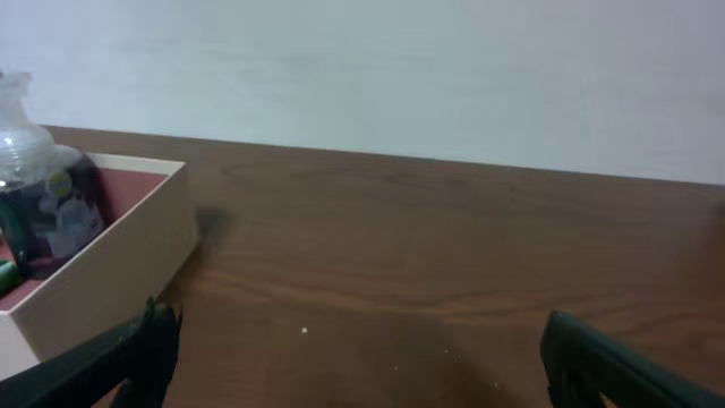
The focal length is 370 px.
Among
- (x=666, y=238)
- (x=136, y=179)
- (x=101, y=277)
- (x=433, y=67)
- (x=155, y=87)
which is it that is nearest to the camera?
(x=101, y=277)

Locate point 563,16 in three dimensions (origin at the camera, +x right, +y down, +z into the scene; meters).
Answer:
(0.275, -0.250, 0.490)

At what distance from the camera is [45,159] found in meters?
0.30

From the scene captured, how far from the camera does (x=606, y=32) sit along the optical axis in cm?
49.5

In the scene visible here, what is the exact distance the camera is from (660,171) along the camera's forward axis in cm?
58.3

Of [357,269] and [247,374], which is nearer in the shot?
[247,374]

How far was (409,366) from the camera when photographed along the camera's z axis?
10.77 inches

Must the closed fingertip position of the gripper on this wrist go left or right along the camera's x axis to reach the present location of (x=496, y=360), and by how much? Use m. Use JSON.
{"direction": "right", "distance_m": 0.106}

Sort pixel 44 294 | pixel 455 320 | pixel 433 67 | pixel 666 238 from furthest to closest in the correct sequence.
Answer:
pixel 433 67 > pixel 666 238 > pixel 455 320 > pixel 44 294

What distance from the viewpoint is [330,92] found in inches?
22.54

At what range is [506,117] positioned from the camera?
565 millimetres

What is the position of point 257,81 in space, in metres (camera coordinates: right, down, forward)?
(-0.159, -0.191, 0.576)

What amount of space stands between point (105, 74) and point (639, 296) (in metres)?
0.79

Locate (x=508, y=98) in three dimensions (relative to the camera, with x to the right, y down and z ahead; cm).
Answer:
(22.4, -15.7, 55.0)

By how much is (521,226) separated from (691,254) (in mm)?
188

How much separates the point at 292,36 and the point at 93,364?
54.5 cm

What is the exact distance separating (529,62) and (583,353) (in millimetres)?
538

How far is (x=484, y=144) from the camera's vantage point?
589 millimetres

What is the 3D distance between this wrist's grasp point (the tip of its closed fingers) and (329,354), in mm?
203

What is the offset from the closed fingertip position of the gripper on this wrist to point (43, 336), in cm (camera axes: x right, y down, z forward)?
(-17.6, 4.0, 10.9)

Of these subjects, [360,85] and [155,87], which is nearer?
[360,85]

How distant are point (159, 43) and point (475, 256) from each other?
555 mm

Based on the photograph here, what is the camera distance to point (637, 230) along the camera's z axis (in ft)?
1.49

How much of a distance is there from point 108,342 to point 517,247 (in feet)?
1.33

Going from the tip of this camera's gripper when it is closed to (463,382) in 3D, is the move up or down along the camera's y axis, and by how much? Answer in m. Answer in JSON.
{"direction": "down", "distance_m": 0.096}

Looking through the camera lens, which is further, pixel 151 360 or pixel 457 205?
pixel 457 205

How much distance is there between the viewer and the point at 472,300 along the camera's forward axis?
334 millimetres
